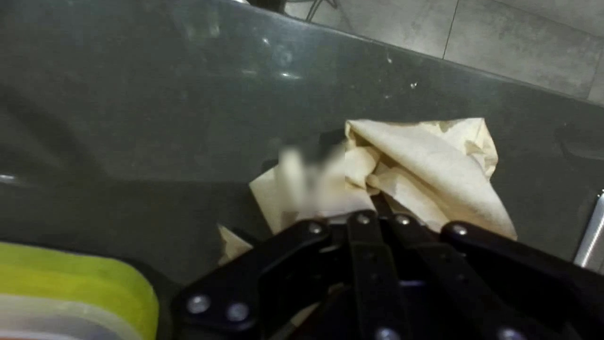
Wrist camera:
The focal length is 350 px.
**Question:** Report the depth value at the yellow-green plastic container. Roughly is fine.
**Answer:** 5 in

